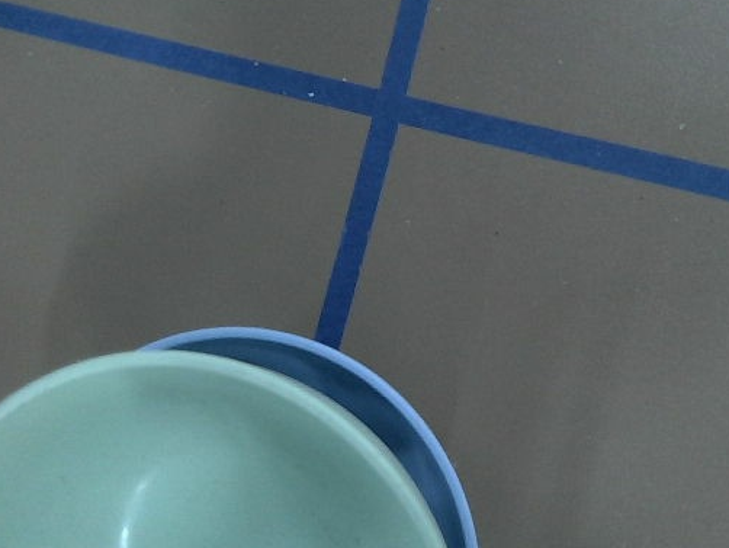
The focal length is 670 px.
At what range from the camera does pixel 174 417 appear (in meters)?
0.184

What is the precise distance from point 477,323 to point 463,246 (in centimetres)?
2.7

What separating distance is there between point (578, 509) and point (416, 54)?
0.168 metres

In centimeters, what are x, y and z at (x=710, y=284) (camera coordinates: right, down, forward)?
(11.5, 0.3, 21.7)

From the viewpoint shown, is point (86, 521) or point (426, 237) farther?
point (426, 237)

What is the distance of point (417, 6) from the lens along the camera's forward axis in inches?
9.28

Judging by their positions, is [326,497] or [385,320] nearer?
[326,497]

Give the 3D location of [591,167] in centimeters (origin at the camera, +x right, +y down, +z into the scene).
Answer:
(7.7, -3.6, 22.4)

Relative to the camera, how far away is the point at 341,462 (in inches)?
7.07

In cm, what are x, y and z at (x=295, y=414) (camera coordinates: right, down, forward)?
(-1.8, 3.7, 17.6)

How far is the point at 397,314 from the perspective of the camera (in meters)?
0.237

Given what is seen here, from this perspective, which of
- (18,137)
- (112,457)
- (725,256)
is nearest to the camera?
(112,457)

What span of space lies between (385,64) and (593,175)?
8.2 centimetres

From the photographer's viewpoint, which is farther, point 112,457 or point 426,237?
point 426,237

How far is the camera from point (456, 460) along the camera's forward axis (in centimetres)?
23.4

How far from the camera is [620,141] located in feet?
0.731

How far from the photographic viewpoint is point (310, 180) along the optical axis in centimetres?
24.3

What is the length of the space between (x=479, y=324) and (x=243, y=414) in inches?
3.58

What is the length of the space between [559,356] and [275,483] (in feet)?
0.340

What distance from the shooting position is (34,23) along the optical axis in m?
0.264

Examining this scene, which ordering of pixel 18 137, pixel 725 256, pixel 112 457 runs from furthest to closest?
1. pixel 18 137
2. pixel 725 256
3. pixel 112 457

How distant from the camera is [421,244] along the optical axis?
23.6cm

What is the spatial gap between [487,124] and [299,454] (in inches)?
4.98
